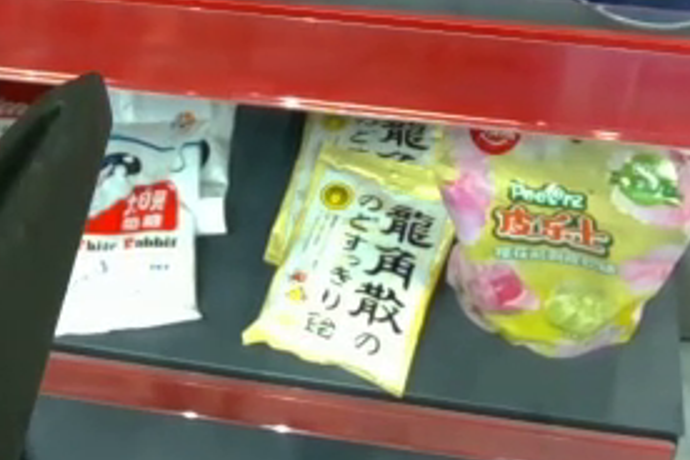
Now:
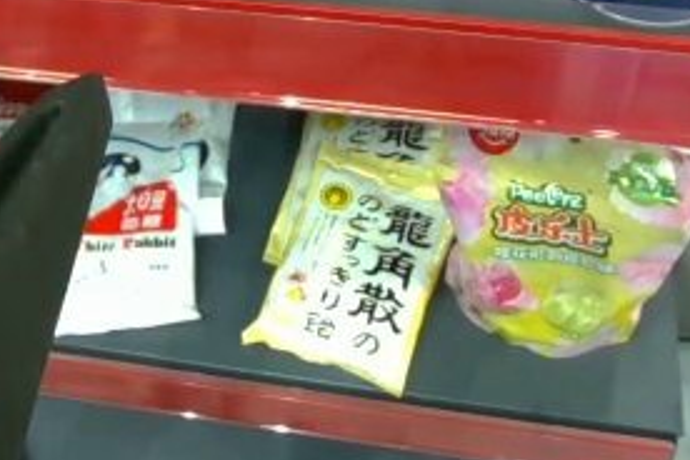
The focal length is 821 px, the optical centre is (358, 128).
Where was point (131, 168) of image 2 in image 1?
[131, 168]
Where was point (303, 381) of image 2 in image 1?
[305, 381]
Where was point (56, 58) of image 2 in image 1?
[55, 59]
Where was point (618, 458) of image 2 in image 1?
[619, 458]
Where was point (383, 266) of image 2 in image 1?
[384, 266]
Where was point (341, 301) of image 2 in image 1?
[342, 301]
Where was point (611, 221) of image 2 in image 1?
[612, 221]
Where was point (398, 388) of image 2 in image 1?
[399, 388]
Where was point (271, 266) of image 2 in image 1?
[272, 266]
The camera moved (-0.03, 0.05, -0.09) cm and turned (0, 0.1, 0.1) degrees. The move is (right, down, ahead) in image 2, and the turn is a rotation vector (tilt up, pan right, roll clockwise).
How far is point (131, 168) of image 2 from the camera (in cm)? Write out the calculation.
Same point in image 1: (131, 168)
Lens distortion: small
Without the rotation = (131, 168) rotated by (0, -0.1, -0.1) degrees = (130, 168)
Parallax in x = 130 - 131 = -1 px, too small to triangulate
Depth ≈ 70.3 cm
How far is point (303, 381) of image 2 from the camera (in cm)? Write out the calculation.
Same point in image 1: (305, 381)
Lens distortion: small
Without the rotation = (305, 381) rotated by (0, -0.1, -0.1) degrees = (304, 381)
Parallax in x = 304 - 303 = 1 px, too small to triangulate
Depth ≈ 60.0 cm
